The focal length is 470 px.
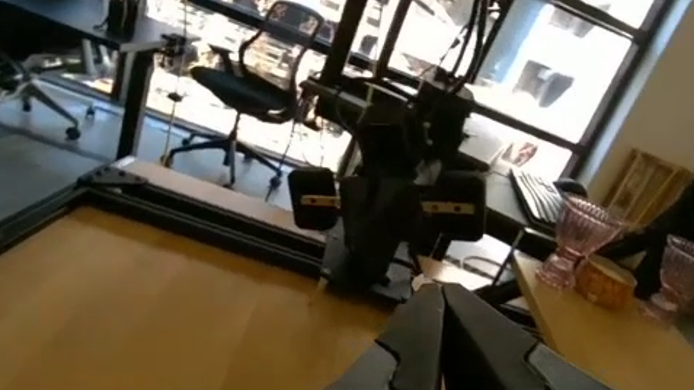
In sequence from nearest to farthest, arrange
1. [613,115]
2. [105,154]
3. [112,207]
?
[112,207] < [105,154] < [613,115]

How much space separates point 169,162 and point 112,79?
28.00 inches

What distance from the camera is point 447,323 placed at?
82 mm

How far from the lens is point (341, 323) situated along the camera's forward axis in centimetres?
55.1

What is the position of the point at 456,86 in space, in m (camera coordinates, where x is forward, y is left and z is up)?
(0.478, -0.112, 0.110)

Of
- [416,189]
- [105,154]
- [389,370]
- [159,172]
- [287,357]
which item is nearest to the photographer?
[389,370]

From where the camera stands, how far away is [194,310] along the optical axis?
0.495 m

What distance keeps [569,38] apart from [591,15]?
193mm

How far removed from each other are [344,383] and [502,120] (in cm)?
361.5

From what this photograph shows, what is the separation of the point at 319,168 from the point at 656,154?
332.0 centimetres

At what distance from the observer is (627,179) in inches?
120.82

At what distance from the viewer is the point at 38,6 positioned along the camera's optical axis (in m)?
1.764

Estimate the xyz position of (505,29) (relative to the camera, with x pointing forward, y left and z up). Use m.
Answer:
(0.950, -0.325, 0.337)

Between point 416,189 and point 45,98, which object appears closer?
point 416,189

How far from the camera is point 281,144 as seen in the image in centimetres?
309.8

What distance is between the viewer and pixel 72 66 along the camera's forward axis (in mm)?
2678

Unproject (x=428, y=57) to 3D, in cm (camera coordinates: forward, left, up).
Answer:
(310.3, -54.1, 89.9)

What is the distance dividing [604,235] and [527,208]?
560 millimetres

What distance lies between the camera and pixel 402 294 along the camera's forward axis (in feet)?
1.994

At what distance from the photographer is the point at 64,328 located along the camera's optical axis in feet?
1.383

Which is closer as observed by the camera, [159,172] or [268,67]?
[159,172]

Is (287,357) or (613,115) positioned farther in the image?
(613,115)

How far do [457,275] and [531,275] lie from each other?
0.266m
